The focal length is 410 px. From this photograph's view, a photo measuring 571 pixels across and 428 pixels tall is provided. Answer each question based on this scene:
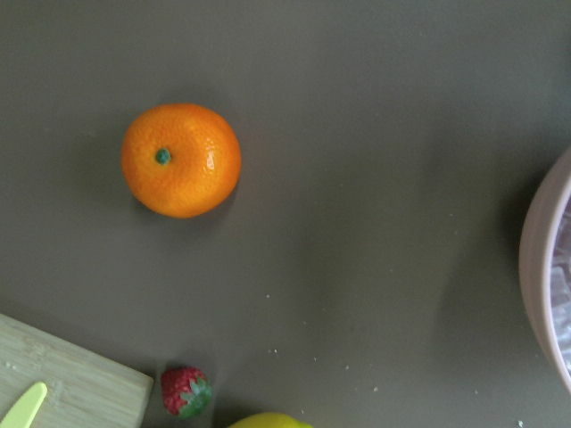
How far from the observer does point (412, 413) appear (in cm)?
28.7

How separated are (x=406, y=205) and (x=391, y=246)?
0.030m

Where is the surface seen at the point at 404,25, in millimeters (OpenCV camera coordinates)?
(78, -124, 273)

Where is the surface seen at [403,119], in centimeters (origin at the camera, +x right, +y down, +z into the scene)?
(7.8, -6.3, 27.7)

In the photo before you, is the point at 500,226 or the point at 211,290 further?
the point at 211,290

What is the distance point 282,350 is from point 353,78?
0.196 metres

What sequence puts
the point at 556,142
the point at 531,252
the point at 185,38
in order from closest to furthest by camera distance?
the point at 531,252
the point at 556,142
the point at 185,38

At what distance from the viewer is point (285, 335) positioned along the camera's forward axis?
0.294 metres

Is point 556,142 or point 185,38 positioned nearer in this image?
point 556,142

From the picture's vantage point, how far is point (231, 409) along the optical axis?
30.0cm

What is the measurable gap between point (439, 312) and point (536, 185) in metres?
0.104

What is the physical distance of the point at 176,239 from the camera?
0.299m

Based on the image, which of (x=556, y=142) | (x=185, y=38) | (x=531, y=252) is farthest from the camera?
(x=185, y=38)

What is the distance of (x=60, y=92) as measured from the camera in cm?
30.3

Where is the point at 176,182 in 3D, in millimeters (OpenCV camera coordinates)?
(-64, -18, 241)

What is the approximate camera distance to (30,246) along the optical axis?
1.024 feet

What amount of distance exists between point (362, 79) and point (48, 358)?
299 millimetres

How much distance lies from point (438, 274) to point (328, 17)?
0.189 meters

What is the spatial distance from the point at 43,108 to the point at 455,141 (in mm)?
295

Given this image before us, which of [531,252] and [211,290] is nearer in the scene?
[531,252]

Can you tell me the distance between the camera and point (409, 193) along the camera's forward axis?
0.279 metres

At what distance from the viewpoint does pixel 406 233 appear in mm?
280

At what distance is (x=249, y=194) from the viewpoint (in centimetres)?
29.2
